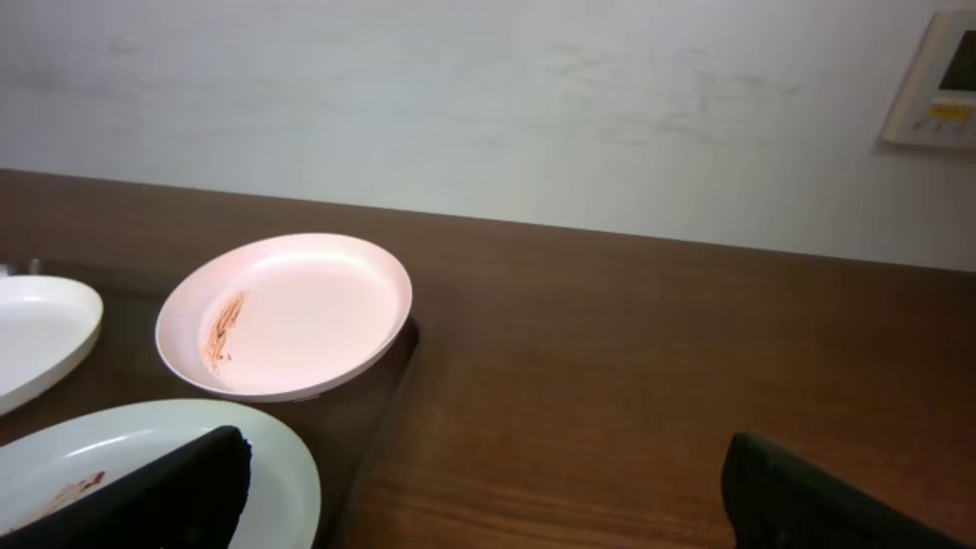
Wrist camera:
### Suppose a half-photo thumbnail must include the part of the blue-green plate @ (281, 476). Which half, left or right, should it show?
A) right
B) left
B) left

### Someone directly behind the camera, looking where it looks, wants to face the back white plate @ (287, 311). Should they turn right or left?
A) left
B) right
A) left

### If the back white plate @ (287, 311) were shoved to the left across the picture, would it head toward the middle or the edge?
A) the edge
B) the middle
A) the edge

